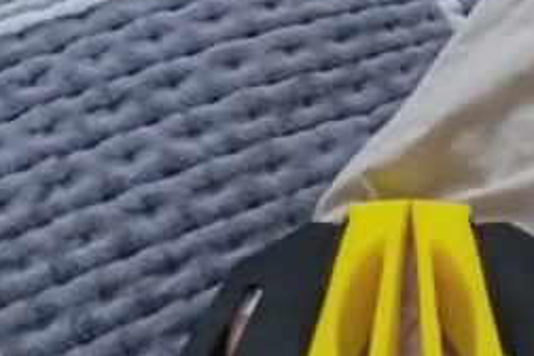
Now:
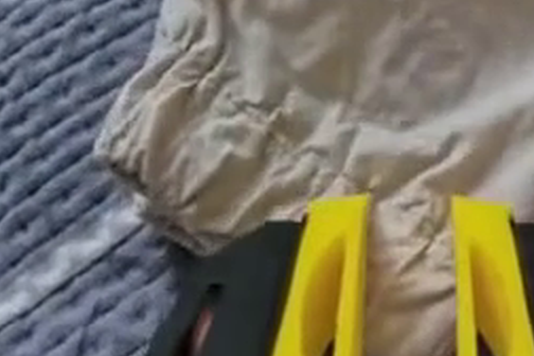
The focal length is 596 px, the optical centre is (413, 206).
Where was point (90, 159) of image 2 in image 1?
out of view
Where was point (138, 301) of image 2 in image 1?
out of view
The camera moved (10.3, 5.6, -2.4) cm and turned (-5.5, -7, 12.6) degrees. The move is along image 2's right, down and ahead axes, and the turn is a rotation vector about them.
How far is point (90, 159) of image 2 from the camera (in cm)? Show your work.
Match in image 1: out of view, so can't triangulate
Estimated depth ~ 18.2 cm
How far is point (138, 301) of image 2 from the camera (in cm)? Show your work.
Match in image 1: out of view, so can't triangulate
Estimated depth ~ 17.7 cm
